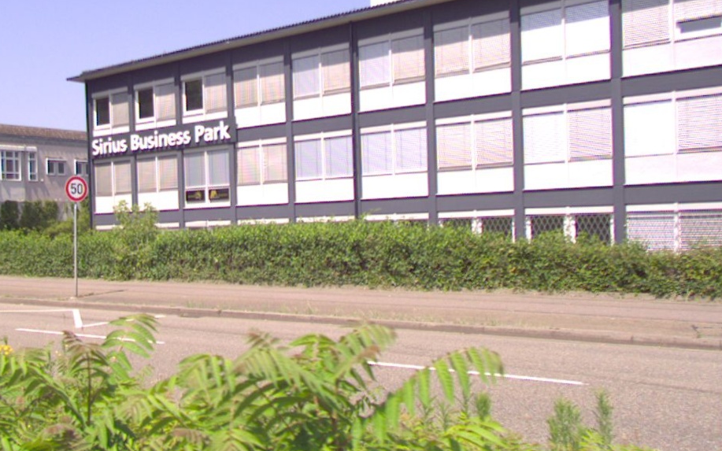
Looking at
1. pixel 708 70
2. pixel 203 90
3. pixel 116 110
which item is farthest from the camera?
pixel 116 110

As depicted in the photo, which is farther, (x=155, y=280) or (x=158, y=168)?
(x=158, y=168)

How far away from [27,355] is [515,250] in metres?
10.6

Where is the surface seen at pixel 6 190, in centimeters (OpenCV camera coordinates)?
(-3156, -303, 6592)

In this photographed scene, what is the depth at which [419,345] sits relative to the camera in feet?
36.1

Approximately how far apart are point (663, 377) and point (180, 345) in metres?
5.84

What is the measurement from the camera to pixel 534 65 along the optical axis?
2988cm

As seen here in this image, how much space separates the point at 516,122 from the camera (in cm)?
3002

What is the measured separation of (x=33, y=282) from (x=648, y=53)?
21.1 m

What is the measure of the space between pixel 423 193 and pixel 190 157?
12144mm

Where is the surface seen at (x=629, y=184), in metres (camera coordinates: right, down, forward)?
(8.62, -1.30, 28.51)

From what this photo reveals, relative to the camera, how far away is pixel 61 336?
11.6m

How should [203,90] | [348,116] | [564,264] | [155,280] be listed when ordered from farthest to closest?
[203,90]
[348,116]
[155,280]
[564,264]

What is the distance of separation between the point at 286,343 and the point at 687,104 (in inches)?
819

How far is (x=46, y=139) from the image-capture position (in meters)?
70.4

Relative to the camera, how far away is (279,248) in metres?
19.6

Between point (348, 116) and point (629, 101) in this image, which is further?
point (348, 116)

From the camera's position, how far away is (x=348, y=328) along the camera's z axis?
13140 millimetres

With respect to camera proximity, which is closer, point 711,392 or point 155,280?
point 711,392

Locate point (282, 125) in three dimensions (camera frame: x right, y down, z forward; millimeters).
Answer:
(-3523, -4302, 34826)

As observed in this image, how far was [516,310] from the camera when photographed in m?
14.3

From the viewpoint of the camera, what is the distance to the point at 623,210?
28.6 metres

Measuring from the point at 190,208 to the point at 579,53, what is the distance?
18279 mm
